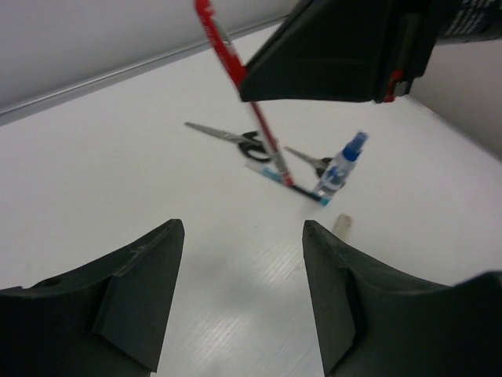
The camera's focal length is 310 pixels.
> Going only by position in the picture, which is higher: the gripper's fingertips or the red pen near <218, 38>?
the red pen near <218, 38>
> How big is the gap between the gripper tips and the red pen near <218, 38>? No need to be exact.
around 0.10m
